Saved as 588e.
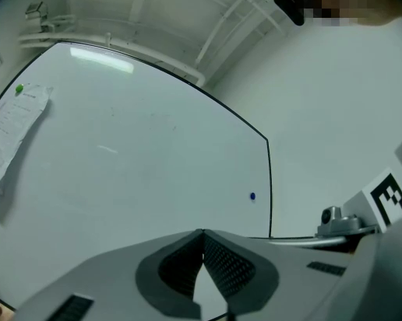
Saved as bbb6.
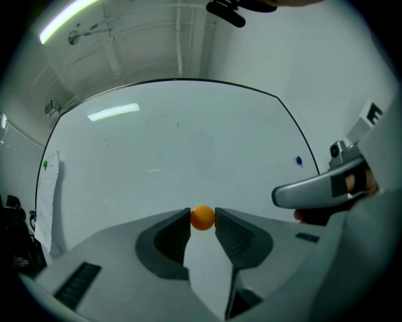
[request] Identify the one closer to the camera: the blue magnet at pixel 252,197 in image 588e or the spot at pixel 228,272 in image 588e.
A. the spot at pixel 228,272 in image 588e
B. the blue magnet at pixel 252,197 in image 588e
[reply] A.
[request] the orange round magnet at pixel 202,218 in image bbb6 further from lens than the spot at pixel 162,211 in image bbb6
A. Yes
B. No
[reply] B.
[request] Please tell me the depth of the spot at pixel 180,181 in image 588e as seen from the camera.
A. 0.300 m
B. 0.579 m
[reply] A.
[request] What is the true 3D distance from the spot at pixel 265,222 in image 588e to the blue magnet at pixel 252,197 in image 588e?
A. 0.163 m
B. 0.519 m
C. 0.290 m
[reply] A.
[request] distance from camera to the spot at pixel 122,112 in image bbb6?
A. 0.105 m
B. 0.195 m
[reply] B.
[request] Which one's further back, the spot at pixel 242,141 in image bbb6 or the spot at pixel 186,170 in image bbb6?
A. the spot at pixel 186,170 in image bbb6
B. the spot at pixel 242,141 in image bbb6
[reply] B.
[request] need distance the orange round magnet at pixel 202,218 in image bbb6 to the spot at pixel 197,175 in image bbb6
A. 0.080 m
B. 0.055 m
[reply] A.
